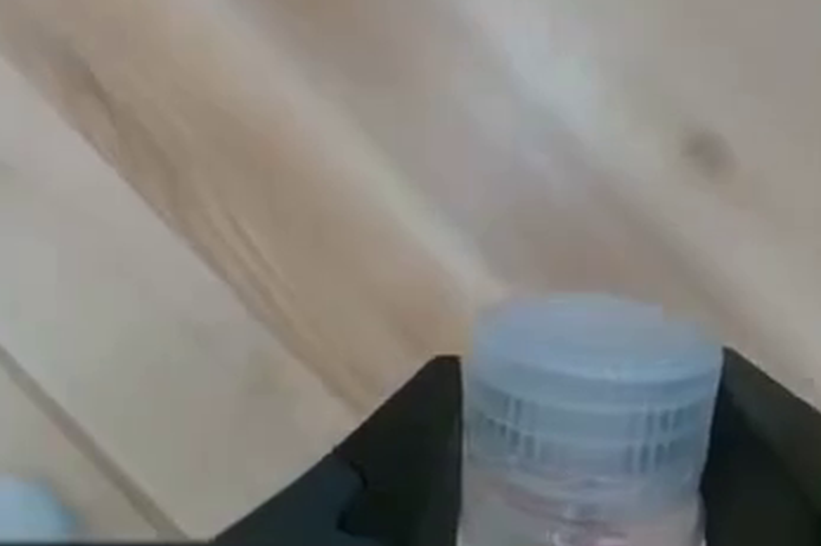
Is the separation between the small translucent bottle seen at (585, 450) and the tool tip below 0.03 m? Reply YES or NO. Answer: YES.
